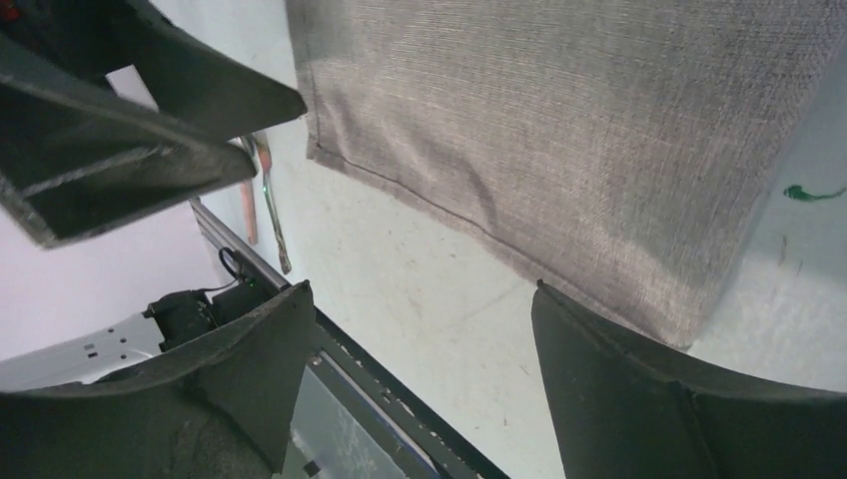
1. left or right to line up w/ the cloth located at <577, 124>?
Right.
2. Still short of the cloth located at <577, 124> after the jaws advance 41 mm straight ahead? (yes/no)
Yes.
